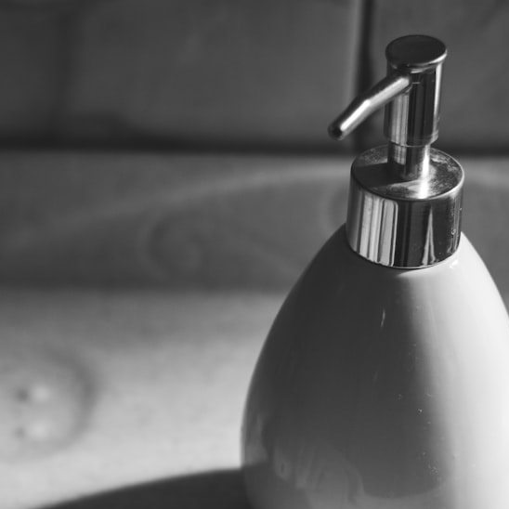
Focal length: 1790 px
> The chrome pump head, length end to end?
7.0 cm
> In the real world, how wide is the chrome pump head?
3.3 cm
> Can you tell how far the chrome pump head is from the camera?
54.9 cm
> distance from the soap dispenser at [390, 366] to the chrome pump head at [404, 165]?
6.2 cm
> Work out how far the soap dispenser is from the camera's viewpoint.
55.1 cm
